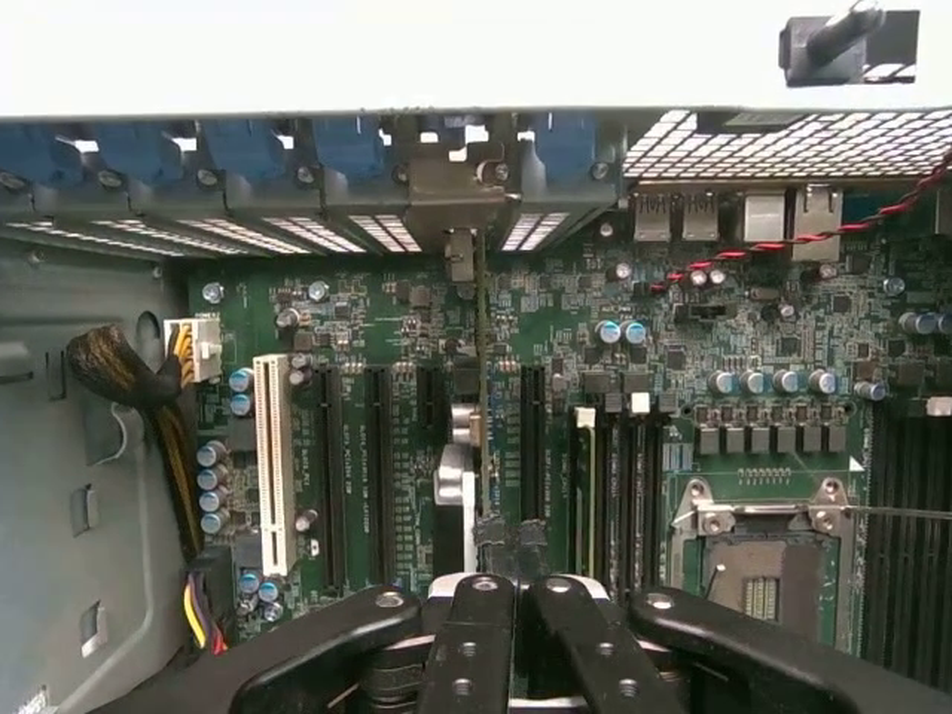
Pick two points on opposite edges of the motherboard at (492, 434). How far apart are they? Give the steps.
Actual size ≈ 27.4 cm
Edges: (200, 439), (872, 429)
Apparent size = √((872 - 200)² + (439 - 429)²) = 672 px
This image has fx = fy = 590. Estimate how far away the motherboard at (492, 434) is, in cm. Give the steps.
Distance = focal length · actual size / apparent size = 590 · 27.4 / 672 = 24.1 cm
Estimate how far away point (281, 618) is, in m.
0.242
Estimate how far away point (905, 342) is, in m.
0.235
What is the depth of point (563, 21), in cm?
7.9
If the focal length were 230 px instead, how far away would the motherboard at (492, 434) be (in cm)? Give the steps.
Distance = focal length · actual size / apparent size = 230 · 27.4 / 672 = 9.4 cm
